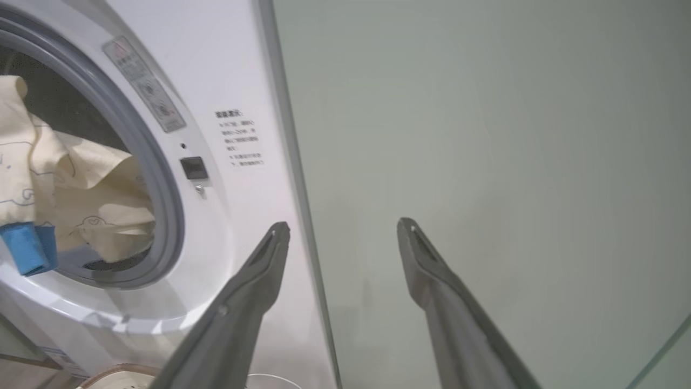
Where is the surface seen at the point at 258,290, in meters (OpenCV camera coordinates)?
(-0.025, 0.028, 0.077)

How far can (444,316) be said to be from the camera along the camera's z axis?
70 mm

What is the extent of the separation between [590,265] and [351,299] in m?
0.235

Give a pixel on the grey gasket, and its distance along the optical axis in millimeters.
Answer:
[164, 183], 258 millimeters

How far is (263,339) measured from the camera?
34.4 cm

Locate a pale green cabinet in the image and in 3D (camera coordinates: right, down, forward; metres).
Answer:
[486, 135], at (0.105, -0.043, 0.191)

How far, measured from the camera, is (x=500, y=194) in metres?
0.213

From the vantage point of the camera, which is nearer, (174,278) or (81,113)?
(81,113)

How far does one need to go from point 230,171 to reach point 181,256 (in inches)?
6.32

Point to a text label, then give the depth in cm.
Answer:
(239, 138), 20.9 cm

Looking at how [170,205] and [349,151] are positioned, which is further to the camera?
[170,205]

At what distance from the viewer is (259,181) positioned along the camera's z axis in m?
0.227

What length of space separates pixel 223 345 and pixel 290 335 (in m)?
0.311

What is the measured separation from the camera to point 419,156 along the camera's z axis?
20.3cm

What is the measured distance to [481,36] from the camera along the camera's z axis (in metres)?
0.162

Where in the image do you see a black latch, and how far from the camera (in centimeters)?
[193,168], 24.8 centimeters

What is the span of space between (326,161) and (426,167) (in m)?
0.079

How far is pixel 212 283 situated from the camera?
1.064 ft

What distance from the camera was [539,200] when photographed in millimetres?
213

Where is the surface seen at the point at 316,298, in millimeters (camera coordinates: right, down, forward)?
(-30, 118, 296)

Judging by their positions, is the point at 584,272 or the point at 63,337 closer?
the point at 584,272
